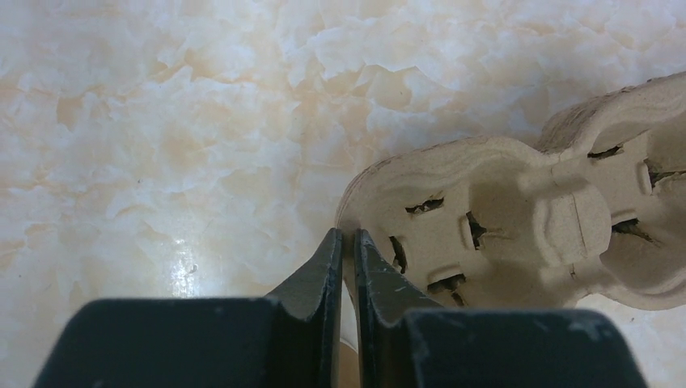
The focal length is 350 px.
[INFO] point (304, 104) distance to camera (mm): 223
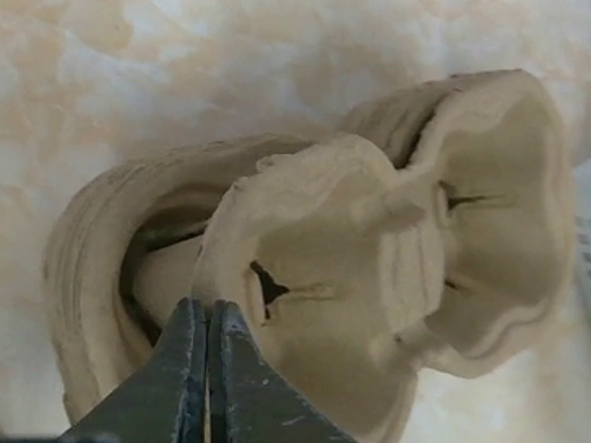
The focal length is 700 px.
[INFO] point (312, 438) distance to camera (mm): 80
